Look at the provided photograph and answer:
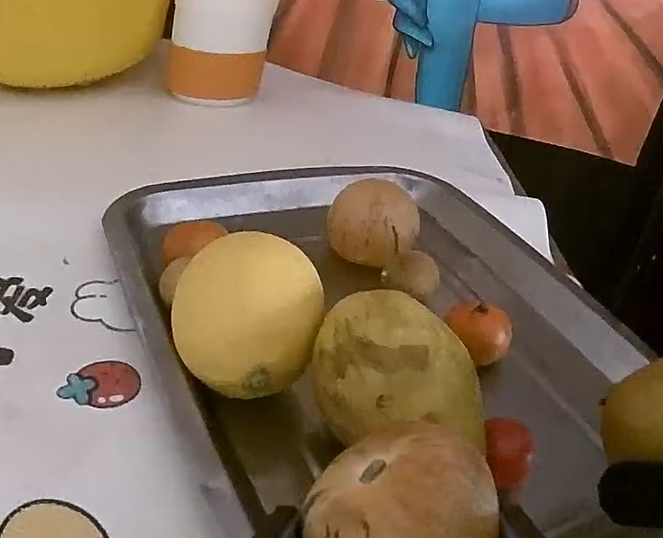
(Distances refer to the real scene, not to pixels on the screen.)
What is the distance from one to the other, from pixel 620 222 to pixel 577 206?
8.4 cm

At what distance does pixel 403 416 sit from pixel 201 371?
7.2cm

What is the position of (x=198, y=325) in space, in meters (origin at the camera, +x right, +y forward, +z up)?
(-0.044, 0.218, -0.018)

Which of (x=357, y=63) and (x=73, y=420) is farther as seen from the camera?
(x=357, y=63)

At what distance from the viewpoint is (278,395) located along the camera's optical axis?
0.240m

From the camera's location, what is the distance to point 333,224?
32.5cm

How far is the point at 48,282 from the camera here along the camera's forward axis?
0.281 m

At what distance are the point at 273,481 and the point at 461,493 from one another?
94 mm

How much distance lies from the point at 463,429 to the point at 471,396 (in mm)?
12

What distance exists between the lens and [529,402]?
0.847 feet

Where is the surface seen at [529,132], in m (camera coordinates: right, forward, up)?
(0.277, 0.907, 0.200)

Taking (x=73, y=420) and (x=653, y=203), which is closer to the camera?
(x=73, y=420)

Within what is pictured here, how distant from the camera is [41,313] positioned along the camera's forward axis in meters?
0.262

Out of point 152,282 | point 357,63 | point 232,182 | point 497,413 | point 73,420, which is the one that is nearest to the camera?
point 73,420

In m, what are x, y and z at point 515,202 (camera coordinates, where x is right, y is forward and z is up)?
(0.120, 0.427, 0.046)

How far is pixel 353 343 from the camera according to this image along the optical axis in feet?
0.658

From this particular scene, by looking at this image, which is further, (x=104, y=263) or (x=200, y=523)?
(x=104, y=263)

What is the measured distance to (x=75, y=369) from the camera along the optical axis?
236mm

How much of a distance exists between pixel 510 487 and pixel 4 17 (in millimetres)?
452

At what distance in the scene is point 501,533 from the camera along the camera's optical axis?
0.418 feet

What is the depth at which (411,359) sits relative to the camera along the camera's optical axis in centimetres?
19.5

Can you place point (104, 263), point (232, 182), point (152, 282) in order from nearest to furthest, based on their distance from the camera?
point (152, 282)
point (104, 263)
point (232, 182)

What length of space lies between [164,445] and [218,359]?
0.114ft
